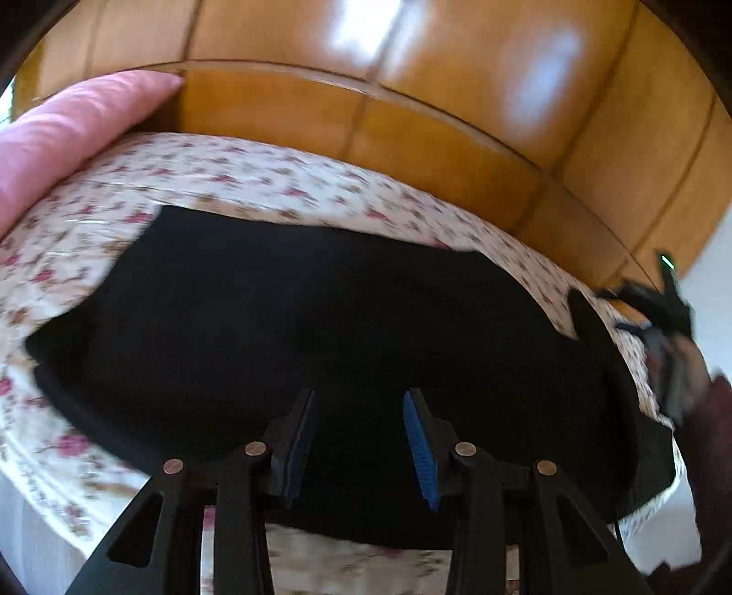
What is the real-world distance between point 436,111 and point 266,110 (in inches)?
12.02

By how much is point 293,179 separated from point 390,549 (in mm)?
400

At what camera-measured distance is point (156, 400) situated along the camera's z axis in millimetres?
120

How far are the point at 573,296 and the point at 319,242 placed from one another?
0.474 meters

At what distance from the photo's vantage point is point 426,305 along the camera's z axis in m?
0.238

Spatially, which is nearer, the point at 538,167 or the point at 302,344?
the point at 302,344

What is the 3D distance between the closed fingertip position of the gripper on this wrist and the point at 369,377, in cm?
4.8

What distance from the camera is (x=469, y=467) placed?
6.8 centimetres

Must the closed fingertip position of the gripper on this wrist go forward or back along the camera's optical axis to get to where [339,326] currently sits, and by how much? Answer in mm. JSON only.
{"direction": "forward", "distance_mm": 65}

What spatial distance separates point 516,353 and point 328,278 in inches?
7.35

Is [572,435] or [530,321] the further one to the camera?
[530,321]

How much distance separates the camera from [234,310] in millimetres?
175

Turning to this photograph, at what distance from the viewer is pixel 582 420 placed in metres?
0.214

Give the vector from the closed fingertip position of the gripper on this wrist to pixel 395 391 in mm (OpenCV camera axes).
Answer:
(24, 12, 47)

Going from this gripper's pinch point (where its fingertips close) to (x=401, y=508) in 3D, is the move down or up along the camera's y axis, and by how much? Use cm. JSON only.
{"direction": "down", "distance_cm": 7.1}

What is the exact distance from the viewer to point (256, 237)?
0.227 m

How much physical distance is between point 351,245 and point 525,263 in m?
0.342

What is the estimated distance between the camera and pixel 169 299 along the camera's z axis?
0.162m

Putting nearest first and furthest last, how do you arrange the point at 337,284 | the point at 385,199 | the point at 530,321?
the point at 337,284 → the point at 530,321 → the point at 385,199

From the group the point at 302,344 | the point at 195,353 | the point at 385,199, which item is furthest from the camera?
the point at 385,199

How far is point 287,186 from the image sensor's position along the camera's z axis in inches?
12.69

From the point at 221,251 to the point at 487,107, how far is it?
47.8 cm

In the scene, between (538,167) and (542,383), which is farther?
(538,167)

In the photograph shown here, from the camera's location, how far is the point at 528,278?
1.276 ft

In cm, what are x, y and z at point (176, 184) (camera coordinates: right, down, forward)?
(-22.8, -16.7, 26.8)

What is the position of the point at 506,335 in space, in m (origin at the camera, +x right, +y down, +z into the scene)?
(0.144, 0.017, 0.251)

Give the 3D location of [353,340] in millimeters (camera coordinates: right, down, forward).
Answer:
(-4, 15, 192)
